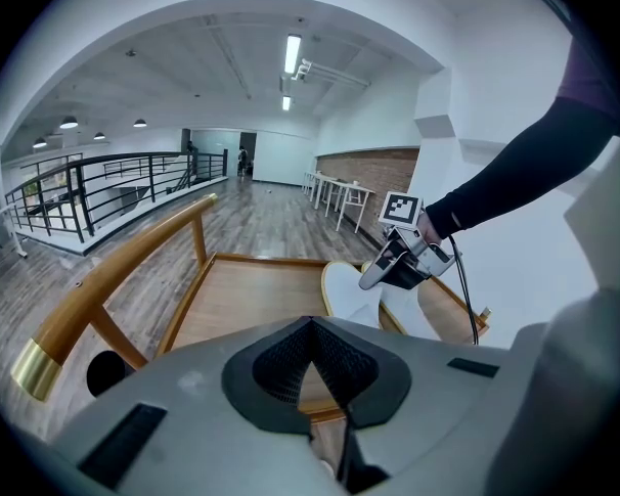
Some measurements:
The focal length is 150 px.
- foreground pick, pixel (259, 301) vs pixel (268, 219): Pixel (259, 301).
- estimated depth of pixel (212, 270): 0.30 m.
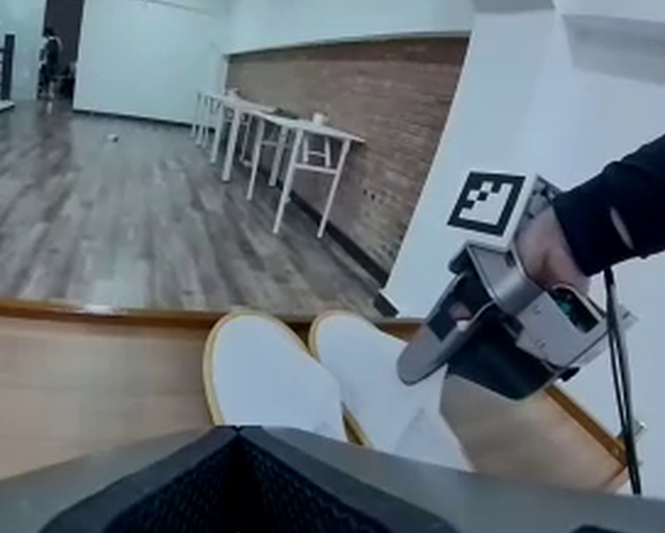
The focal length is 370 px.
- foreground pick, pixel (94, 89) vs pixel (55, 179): Pixel (55, 179).
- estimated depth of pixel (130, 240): 1.78 m.
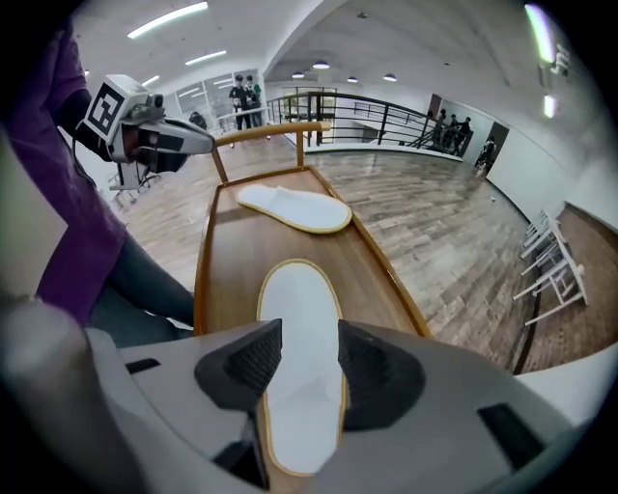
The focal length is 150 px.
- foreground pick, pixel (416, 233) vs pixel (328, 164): Pixel (416, 233).
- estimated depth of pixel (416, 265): 0.97 m.
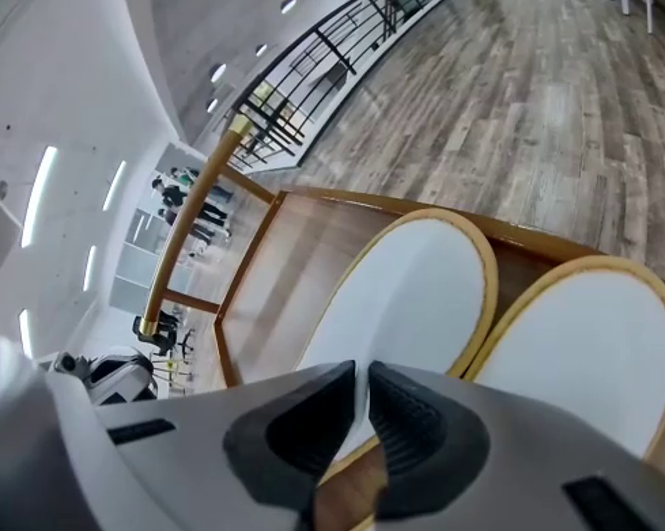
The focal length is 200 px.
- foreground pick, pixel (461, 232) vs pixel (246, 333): Pixel (461, 232).
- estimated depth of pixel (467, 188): 0.78 m.
